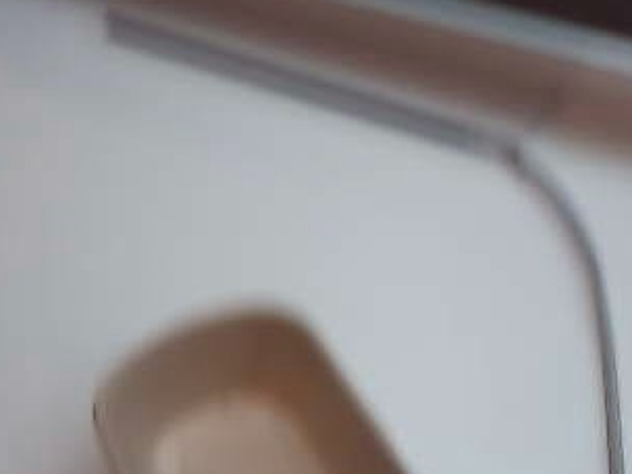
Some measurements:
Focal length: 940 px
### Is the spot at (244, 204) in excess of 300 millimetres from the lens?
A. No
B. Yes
B. Yes

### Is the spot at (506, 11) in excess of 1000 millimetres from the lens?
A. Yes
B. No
B. No

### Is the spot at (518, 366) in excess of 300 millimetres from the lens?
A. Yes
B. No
A. Yes

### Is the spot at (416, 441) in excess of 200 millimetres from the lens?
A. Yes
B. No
A. Yes

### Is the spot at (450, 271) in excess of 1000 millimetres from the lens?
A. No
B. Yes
A. No

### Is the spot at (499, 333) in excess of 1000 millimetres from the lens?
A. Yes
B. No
B. No

